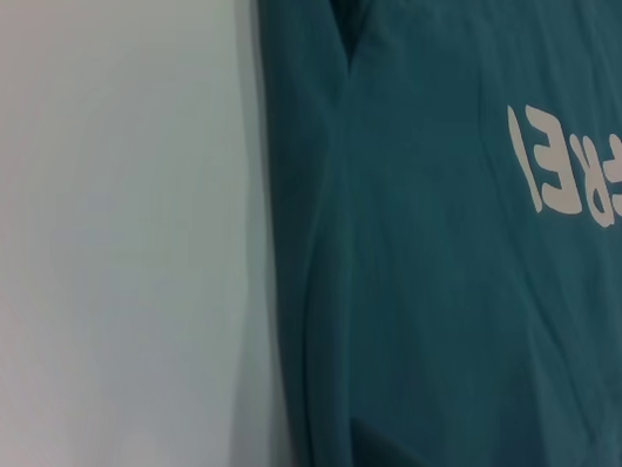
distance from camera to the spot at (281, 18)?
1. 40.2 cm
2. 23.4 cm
2
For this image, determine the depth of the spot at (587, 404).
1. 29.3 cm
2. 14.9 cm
1
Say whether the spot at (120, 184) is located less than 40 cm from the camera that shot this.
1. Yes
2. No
1
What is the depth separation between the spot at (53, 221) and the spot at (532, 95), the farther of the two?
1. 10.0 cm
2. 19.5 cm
2
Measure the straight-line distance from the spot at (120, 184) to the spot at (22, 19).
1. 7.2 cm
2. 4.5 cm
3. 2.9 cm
2
